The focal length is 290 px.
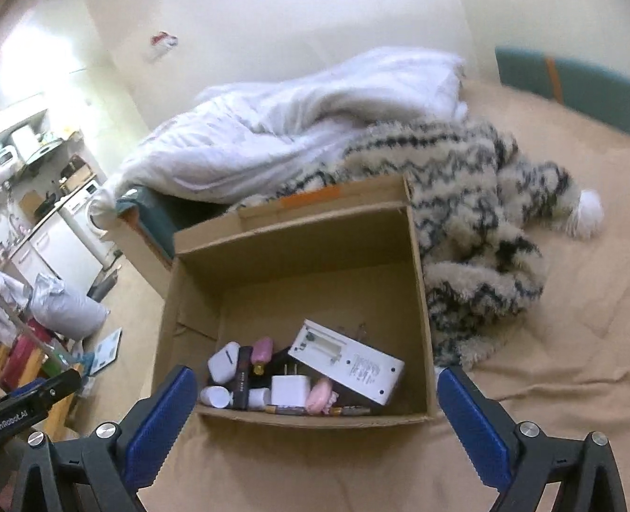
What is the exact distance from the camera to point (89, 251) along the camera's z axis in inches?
87.67

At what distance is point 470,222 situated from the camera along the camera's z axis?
303 millimetres

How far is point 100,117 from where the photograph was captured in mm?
2437

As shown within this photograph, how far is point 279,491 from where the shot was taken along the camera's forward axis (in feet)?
0.714

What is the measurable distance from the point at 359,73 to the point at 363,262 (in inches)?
40.44

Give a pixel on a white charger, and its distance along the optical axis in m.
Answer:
[290, 392], 0.282 m

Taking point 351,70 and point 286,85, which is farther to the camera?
point 286,85

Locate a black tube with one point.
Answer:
[241, 375]

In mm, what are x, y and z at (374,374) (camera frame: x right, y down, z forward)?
(55, 108, 247)

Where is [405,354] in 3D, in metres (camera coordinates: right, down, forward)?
(0.094, 0.101, 0.279)

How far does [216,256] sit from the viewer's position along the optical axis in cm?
34.3

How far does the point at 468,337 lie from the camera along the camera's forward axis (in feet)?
0.867

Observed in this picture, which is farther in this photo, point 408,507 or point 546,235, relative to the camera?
point 546,235

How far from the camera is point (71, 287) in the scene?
4.816 feet

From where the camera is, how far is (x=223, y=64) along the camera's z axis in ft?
4.534

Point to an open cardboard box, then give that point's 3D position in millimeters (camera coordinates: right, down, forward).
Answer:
(421, 299), at (82, 32, 211)

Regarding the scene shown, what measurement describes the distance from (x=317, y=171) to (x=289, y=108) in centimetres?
34.5

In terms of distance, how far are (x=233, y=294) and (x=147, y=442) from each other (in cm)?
35.5

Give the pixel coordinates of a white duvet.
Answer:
(274, 133)

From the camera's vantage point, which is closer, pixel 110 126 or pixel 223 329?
pixel 223 329

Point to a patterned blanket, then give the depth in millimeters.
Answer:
(477, 223), 295 millimeters

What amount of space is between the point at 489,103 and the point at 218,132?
1.000 metres

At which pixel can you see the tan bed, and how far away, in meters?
[557, 336], 0.228 meters
